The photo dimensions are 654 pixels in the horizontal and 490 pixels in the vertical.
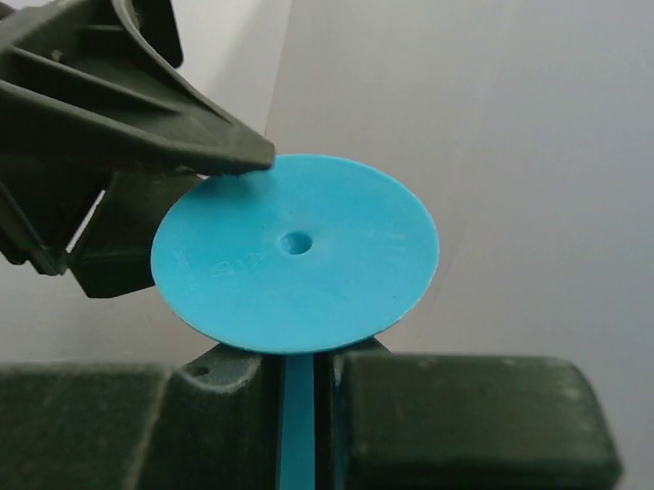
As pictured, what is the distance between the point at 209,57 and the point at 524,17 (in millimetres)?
462

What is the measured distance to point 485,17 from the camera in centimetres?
52.9

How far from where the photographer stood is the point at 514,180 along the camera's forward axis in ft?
1.724

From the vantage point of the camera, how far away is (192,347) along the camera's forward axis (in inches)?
33.00

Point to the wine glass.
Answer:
[296,250]

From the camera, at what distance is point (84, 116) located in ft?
0.350

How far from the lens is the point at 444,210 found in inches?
23.08

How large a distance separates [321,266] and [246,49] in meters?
0.698

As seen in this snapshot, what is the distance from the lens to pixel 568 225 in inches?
19.32

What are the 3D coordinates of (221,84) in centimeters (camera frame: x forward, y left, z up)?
(67.6, 18.0, 27.8)

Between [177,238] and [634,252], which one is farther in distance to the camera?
[634,252]

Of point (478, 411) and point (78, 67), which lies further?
point (78, 67)

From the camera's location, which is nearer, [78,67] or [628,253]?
[78,67]

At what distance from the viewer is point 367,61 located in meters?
0.639

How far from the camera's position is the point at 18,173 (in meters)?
0.122

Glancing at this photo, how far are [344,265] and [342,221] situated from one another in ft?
0.049

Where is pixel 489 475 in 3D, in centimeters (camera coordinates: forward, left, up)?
(2.8, -1.2, -1.6)
